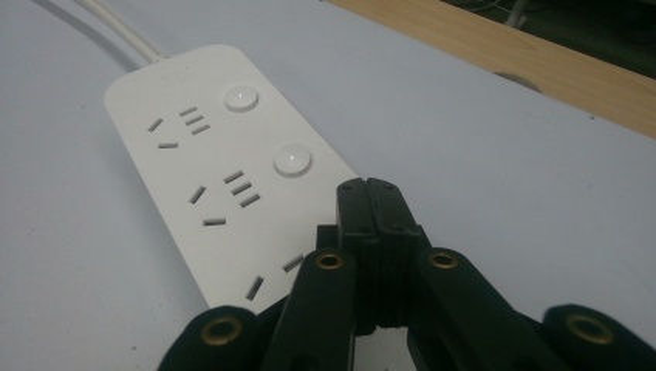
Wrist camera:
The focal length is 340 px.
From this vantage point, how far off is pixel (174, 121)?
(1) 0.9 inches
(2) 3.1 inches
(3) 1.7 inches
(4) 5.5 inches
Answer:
4
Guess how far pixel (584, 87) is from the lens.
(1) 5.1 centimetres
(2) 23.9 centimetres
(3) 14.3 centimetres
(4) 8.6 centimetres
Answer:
2
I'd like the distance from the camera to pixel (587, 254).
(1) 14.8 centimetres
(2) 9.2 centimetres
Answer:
1
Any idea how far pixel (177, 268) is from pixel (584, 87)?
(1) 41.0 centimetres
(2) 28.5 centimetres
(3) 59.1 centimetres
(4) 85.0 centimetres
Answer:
2
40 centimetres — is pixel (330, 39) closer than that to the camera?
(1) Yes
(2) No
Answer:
1
